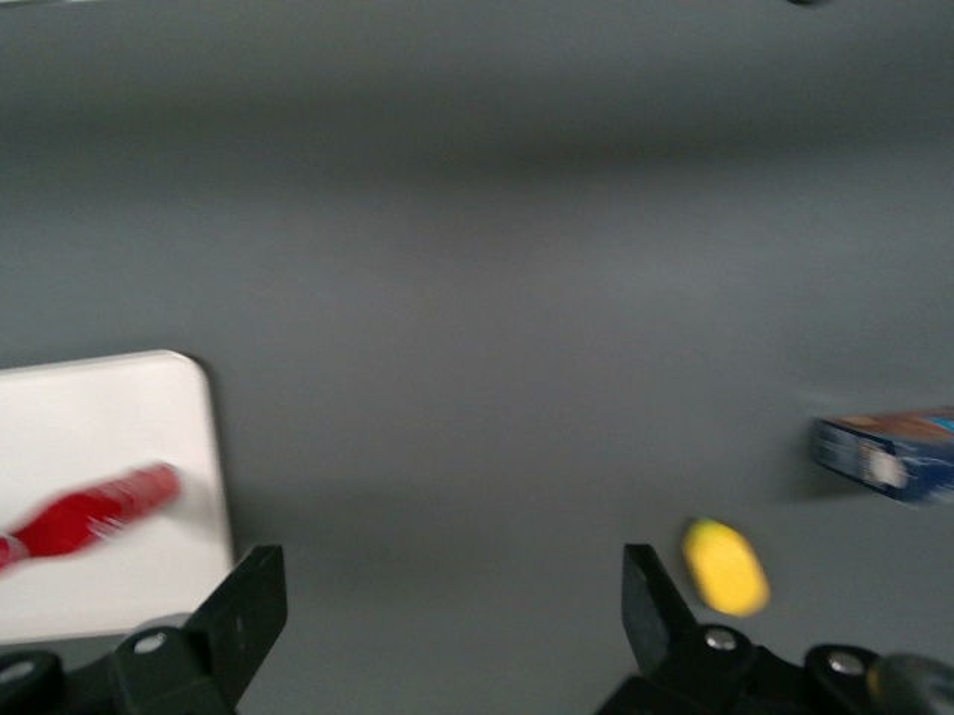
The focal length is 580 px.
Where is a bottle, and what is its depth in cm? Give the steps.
Location: (91, 514)
Edge pixels: (77, 490), (97, 543)
Size in the image = √((97 - 77)² + (543 - 490)²) = 57 px
Real size ≈ 4.4 cm
Depth = focal length · real size / size in the image = 580 · 4.4 / 57 = 44.8 cm
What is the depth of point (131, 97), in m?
0.532
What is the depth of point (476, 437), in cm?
52.7
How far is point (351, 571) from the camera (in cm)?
53.9
